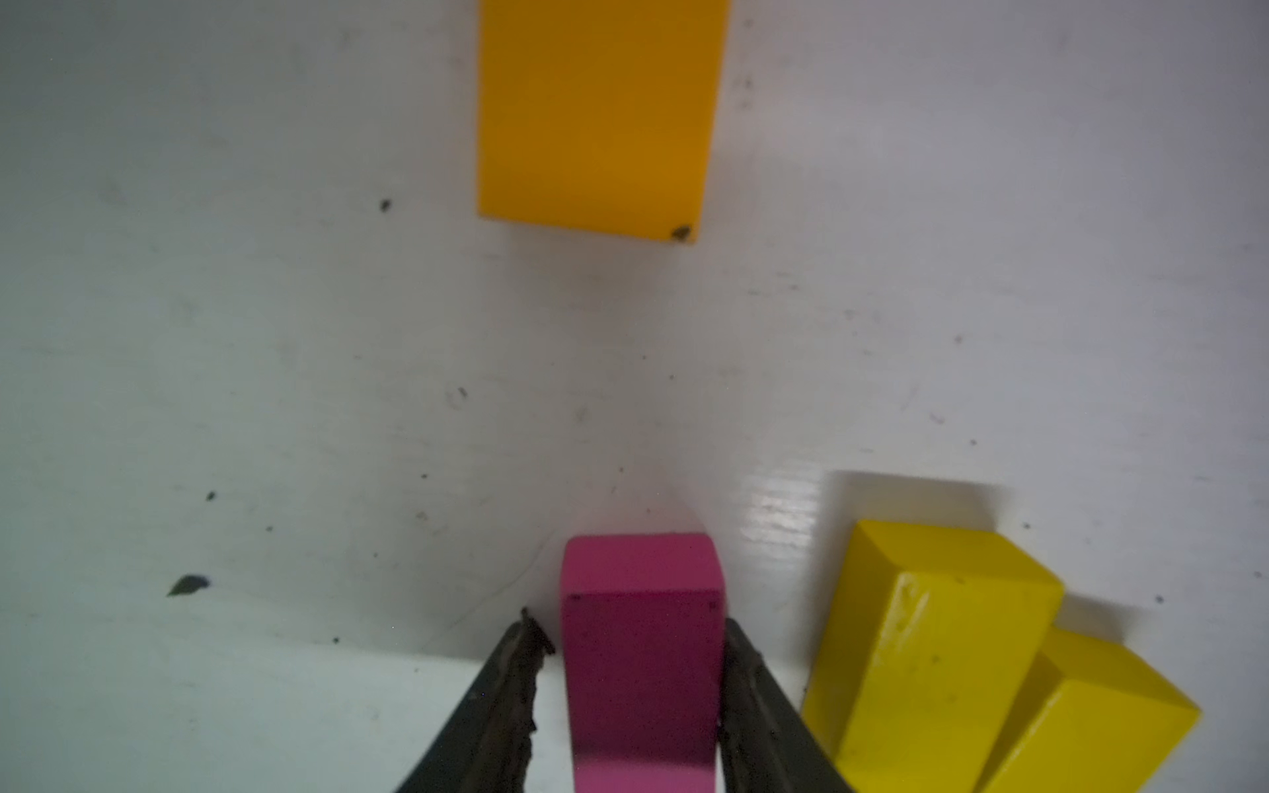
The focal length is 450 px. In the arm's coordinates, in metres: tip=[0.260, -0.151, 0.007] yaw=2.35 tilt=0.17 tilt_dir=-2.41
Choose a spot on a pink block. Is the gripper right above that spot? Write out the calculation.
Pink block: at (642, 659)
Spot straight below the gripper: (628, 642)
Gap right in the image ≈ 0.003 m
Gap up in the image ≈ 0.011 m (measured parallel to the ground, though from here the point appears below the landing spot)
Image right, in the arm's axes = (cos(yaw), sin(yaw)) = (cos(2.35), sin(2.35)) = (-0.703, 0.711)
Image up, in the arm's axes = (-sin(yaw), cos(yaw)) = (-0.711, -0.703)
Move = gap right * image right + gap up * image up = 0.003 * (-0.703, 0.711) + 0.011 * (-0.711, -0.703) = (-0.010, -0.006) m
Target = tip + move = (0.260, -0.151) + (-0.010, -0.006) = (0.250, -0.157) m
Length of the move = sqrt((-0.010)^2 + (-0.006)^2) = 0.012 m
Lined up (within 0.02 m)? 0.012 < 0.02, so yes
